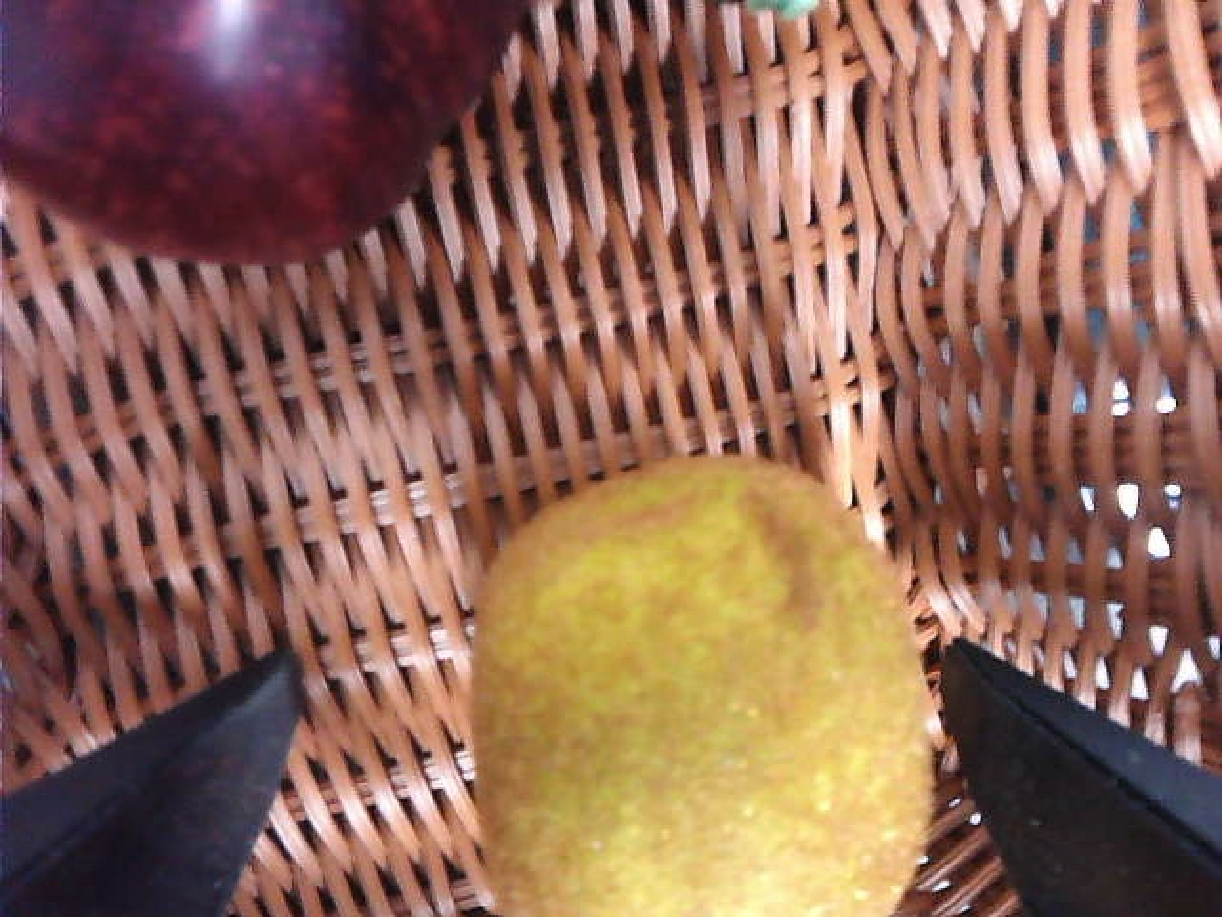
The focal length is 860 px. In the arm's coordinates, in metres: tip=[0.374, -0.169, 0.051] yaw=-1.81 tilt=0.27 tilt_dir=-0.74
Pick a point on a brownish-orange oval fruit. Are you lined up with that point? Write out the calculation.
Brownish-orange oval fruit: pixel (701, 694)
Spot straight below the gripper: (632, 667)
Gap right in the image ≈ 0.003 m
Gap up in the image ≈ 0.009 m, ignoring height (the point only appears below the landing spot because of the viewpoint)
Image right, in the arm's axes = (cos(yaw), sin(yaw)) = (cos(-1.81), sin(-1.81)) = (-0.237, -0.972)
Image up, in the arm's axes = (-sin(yaw), cos(yaw)) = (0.972, -0.237)
Move = gap right × image right + gap up × image up = 0.003 × (-0.237, -0.972) + 0.009 × (0.972, -0.237) = (0.008, -0.005) m
Goal = tip + move = (0.374, -0.169) + (0.008, -0.005) = (0.382, -0.174) m
Length of the move = √(0.008² + (-0.005)²) = 0.009 m
Lined up (within 0.02 m)? 0.009 < 0.02, so yes
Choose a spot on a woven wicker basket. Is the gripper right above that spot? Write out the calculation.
Woven wicker basket: pixel (764, 308)
Spot straight below the gripper: (632, 667)
Gap right in the image ≈ 0.023 m
Gap up in the image ≈ 0.052 m
Image right, in the arm's axes = (cos(yaw), sin(yaw)) = (cos(-1.81), sin(-1.81)) = (-0.237, -0.972)
Image up, in the arm's axes = (-sin(yaw), cos(yaw)) = (0.972, -0.237)
Move = gap right × image right + gap up × image up = 0.023 × (-0.237, -0.972) + 0.052 × (0.972, -0.237) = (0.045, -0.035) m
Goal = tip + move = (0.374, -0.169) + (0.045, -0.035) = (0.419, -0.204) m
Length of the move = √(0.045² + (-0.035)²) = 0.057 m
Lined up (within 0.02 m)? 0.057 ≥ 0.02, so no
